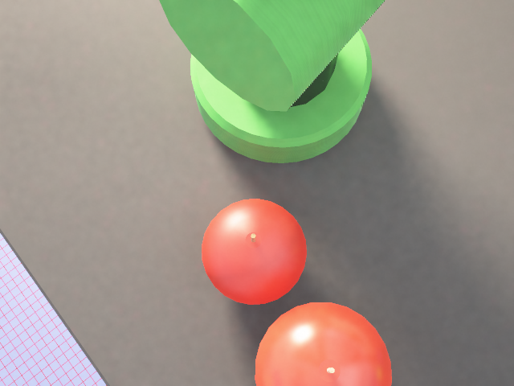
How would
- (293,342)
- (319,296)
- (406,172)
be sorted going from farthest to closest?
(406,172)
(319,296)
(293,342)

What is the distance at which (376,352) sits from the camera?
285 millimetres

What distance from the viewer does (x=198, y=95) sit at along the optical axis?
35.8 cm

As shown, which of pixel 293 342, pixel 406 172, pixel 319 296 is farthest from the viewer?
pixel 406 172

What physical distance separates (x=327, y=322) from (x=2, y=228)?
8.58 inches

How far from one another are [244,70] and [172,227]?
0.12 metres

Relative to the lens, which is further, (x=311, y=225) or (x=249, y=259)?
(x=311, y=225)

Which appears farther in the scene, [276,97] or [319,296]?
[319,296]

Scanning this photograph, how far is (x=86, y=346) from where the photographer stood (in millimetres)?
343

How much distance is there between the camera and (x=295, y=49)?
0.825 ft

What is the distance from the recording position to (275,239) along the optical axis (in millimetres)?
306

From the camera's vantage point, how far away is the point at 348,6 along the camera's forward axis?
0.26 metres

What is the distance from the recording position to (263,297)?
12.29 inches

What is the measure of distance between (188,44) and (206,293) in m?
0.15

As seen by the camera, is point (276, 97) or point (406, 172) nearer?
point (276, 97)

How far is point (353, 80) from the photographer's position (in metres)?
0.36

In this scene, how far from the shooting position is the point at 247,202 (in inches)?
12.68

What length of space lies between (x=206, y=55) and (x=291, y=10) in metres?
0.07

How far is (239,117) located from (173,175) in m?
0.06

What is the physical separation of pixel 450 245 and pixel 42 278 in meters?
0.26

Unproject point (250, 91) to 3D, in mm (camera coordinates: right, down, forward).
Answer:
(-3, -54, 302)

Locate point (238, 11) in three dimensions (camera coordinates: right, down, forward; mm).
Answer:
(-8, -77, 242)

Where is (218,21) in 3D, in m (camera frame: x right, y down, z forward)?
(-0.018, -0.079, 0.263)
